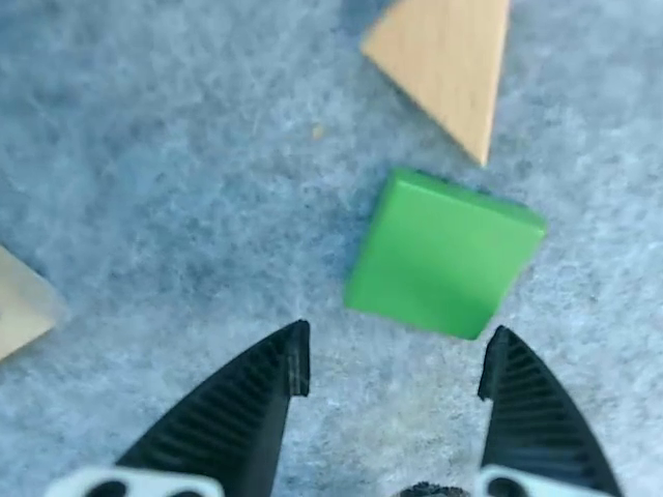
If each half of the frame held a separate inventory, which half's inventory, left or right, would be missing the tan triangle at [438, 47]? Answer: Left
Which of the green square at [445, 249] or the tan triangle at [438, 47] survives longer if the picture is cropped upward from its bottom? Answer: The tan triangle
